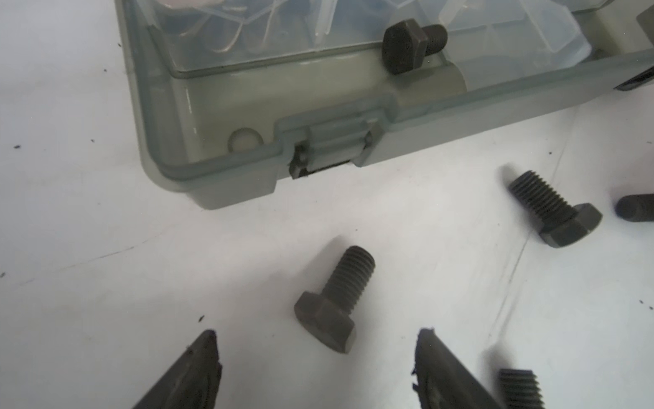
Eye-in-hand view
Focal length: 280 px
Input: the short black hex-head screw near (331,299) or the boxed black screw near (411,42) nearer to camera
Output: short black hex-head screw
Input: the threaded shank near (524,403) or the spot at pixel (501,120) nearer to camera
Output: threaded shank near (524,403)
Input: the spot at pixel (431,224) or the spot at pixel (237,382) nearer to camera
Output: spot at pixel (237,382)
